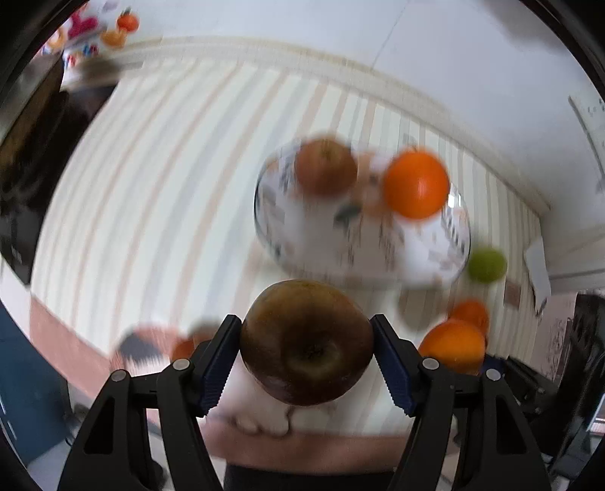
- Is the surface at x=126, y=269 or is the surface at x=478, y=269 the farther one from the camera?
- the surface at x=478, y=269
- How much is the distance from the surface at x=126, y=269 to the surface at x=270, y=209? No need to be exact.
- around 19cm
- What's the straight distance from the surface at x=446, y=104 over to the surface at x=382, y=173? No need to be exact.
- around 19cm
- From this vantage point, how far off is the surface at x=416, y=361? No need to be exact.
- around 8cm
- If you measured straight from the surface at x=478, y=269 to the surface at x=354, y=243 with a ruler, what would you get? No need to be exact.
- around 19cm
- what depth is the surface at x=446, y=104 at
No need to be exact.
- around 26cm
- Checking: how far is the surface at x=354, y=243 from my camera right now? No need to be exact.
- around 26cm
